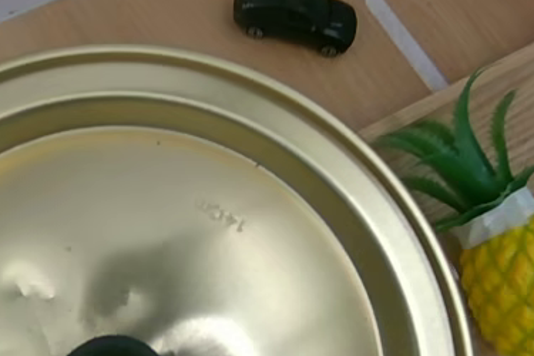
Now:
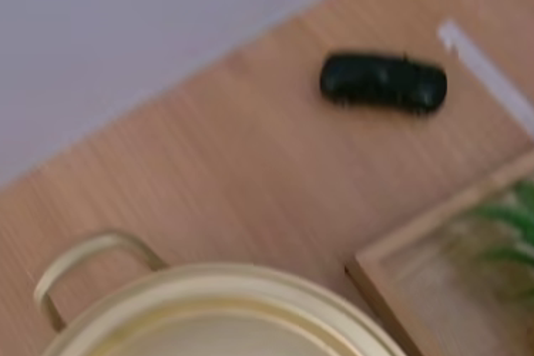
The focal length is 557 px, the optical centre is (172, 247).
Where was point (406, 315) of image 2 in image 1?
hidden
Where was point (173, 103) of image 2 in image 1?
[73, 11]
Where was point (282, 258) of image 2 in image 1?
hidden
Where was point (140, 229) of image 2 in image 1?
hidden
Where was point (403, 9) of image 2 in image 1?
out of view
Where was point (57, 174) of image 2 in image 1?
out of view
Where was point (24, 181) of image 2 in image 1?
out of view
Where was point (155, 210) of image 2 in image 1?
hidden
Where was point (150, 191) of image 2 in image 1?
hidden
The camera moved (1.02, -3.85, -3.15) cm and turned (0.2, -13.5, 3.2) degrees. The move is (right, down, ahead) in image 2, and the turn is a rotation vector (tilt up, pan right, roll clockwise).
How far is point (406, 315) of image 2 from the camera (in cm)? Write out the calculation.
In image 1: hidden, so can't triangulate
Estimated depth ≈ 26.3 cm
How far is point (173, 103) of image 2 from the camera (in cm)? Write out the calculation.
In image 1: (73, 11)
Lens distortion: small
Corrected for the turn = (73, 11) rotated by (-0.2, 13.5, -3.2) degrees = (193, 19)
Parallax in y = 19 - 103 = -84 px
Pixels from centre = 19 - 247 = -228 px
Depth = (focal length * move down - pixels from centre * move ahead) / parallax = (557 * (-3.85) - (-228) * (-3.15)) / (-84) = (-2144.45 - 718.2) / (-84) = -2862.65 / (-84) = 34.1 cm
